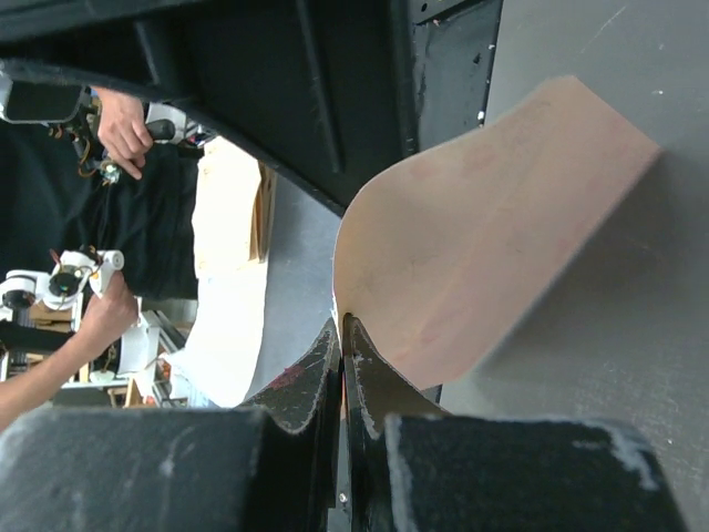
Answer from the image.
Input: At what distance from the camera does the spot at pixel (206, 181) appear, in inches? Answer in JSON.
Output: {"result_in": 26.3}
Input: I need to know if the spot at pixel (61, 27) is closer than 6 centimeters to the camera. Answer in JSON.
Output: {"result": false}
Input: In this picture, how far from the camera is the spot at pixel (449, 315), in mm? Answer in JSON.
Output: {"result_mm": 196}
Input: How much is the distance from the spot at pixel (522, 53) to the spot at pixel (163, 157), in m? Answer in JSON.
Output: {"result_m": 0.824}
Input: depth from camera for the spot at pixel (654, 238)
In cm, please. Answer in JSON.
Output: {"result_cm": 19.2}
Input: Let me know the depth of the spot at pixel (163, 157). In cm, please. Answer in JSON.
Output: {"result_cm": 90.5}
